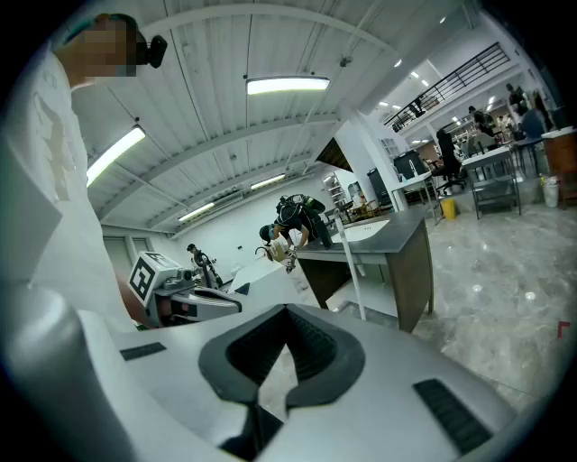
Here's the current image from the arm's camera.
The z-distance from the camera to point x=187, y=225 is 414 centimeters.
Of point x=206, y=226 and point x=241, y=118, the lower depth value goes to point x=241, y=118.
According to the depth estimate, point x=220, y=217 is 439 centimeters from the camera.
